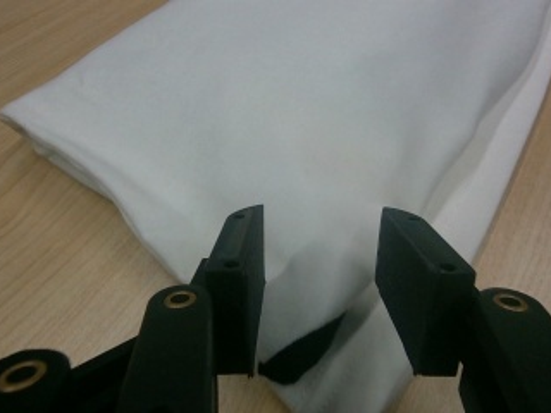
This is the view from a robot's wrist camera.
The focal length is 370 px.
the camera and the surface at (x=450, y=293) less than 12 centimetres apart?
yes
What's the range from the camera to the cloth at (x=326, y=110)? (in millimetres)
About 158 millimetres from the camera.
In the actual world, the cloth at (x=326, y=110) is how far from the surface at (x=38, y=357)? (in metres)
Looks like 0.132 metres.
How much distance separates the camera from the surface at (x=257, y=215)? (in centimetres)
Close to 9.9 centimetres.
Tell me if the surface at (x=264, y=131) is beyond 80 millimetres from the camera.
yes
